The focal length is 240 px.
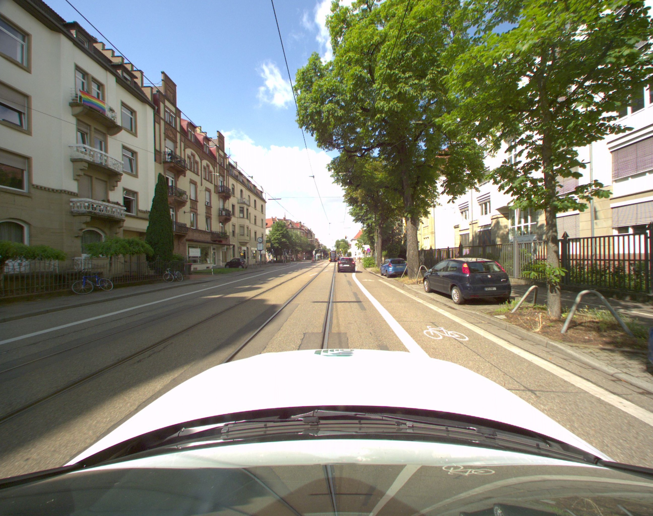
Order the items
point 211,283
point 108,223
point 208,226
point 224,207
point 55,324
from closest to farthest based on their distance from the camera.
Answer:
1. point 55,324
2. point 211,283
3. point 108,223
4. point 208,226
5. point 224,207

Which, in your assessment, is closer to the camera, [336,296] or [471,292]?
[471,292]

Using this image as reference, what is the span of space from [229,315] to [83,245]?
59.8ft

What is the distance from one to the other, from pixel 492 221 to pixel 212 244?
33.7 metres

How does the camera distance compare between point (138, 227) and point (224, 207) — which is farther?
point (224, 207)

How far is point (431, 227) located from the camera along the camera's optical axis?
3735 centimetres

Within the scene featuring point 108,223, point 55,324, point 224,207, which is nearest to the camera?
point 55,324

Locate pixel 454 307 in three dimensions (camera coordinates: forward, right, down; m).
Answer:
(7.58, 3.81, 1.57)

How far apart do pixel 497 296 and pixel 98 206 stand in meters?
23.3

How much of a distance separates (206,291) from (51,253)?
6.70m

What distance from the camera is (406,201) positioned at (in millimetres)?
14403

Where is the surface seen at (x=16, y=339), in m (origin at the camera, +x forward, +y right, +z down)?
(4.97, -6.40, 1.67)

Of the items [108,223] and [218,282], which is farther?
[108,223]

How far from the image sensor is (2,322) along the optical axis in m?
6.40

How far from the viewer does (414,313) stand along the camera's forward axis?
6.64 meters

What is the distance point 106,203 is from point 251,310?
17255 millimetres

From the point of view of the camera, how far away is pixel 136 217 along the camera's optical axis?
2072 centimetres

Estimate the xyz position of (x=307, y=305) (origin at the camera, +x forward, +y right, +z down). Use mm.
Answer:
(7702, -752, 1528)

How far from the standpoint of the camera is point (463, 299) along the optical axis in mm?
8333

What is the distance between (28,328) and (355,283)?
11996 millimetres

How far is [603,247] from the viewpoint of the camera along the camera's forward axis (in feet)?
44.0

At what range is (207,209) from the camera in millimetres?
33245

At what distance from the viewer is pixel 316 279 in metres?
17.4
